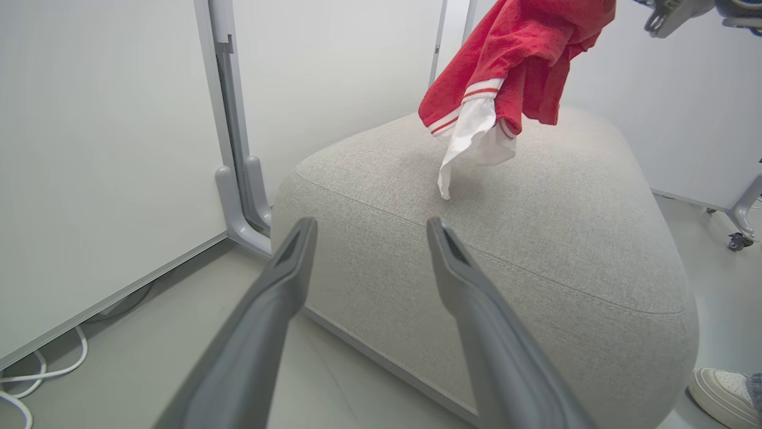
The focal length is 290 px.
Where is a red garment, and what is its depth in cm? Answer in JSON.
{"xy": [533, 33], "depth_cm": 24.6}
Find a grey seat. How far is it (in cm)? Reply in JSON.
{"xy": [551, 213], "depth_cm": 33.8}
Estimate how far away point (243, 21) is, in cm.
57.0
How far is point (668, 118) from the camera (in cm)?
96.6
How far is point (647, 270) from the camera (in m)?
0.281
